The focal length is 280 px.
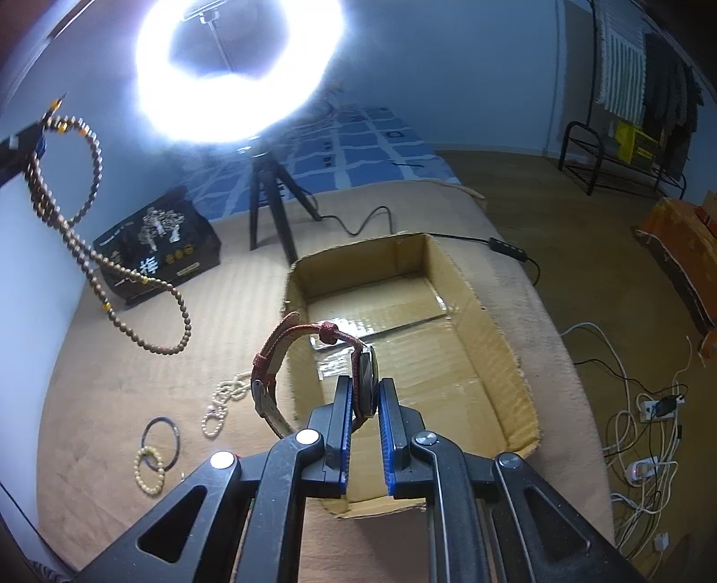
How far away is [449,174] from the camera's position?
0.56 metres

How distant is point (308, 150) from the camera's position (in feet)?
2.56

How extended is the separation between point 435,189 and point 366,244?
0.29 m

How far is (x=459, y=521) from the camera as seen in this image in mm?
46

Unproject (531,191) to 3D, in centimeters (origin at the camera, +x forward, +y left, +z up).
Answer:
(110.3, -85.8, 60.5)

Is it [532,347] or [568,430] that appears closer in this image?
[568,430]

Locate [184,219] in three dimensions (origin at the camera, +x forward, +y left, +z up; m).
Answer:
(0.365, 0.289, 0.150)

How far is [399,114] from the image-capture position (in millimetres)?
1294

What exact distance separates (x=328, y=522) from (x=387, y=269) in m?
0.29

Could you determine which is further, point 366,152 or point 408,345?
point 366,152

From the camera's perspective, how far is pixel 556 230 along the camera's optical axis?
899mm

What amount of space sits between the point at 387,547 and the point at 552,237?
3.731 feet

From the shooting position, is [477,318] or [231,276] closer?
[477,318]

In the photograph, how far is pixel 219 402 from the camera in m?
0.27

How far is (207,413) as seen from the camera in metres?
0.27

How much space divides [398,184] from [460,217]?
0.530 feet

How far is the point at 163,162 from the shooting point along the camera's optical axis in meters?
0.81

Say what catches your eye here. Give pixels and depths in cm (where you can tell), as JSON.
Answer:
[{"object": "cream bead bracelet", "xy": [149, 468]}, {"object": "red-brown leather strap", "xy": [291, 339]}, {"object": "black printed bag", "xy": [156, 251], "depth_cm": 37.0}, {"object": "open cardboard box", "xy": [492, 332], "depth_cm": 22.9}, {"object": "white pearl strand", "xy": [224, 398]}, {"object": "wristwatch", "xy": [368, 380], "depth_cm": 11.2}]
